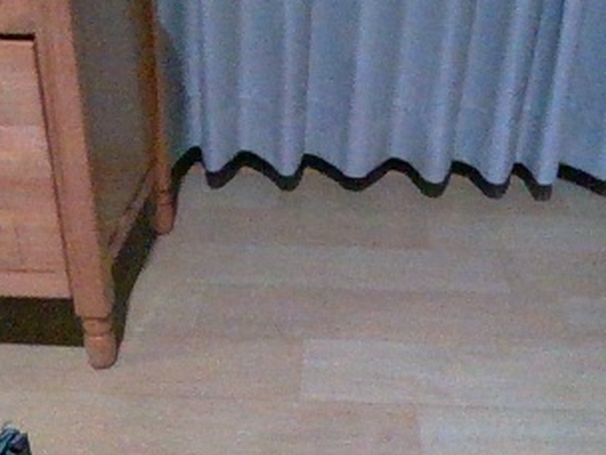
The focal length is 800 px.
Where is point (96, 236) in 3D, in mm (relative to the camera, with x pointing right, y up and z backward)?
(-224, -10, -858)

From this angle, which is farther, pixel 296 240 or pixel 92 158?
pixel 296 240

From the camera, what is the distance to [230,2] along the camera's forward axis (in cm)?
116.8

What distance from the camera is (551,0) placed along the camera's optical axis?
1.144m

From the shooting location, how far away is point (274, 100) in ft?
4.065

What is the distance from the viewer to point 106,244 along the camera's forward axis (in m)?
0.903

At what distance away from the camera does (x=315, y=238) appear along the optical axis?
1257 mm

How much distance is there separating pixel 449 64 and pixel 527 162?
0.731 feet

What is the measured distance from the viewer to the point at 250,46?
47.02 inches

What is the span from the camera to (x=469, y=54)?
3.921ft

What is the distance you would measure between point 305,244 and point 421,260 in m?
0.179

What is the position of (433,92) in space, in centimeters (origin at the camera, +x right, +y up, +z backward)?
(19.8, 20.3, -123.0)

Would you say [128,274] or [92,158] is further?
[128,274]

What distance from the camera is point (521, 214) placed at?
1.326 meters

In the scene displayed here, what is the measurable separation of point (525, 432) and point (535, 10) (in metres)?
0.593

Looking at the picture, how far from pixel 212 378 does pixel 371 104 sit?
510mm

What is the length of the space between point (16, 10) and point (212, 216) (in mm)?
603

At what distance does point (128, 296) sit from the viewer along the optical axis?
1103 millimetres

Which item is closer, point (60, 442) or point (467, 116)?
point (60, 442)

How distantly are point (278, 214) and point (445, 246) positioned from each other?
0.278 meters

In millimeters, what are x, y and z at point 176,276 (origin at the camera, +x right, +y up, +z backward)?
(-184, -72, -1148)
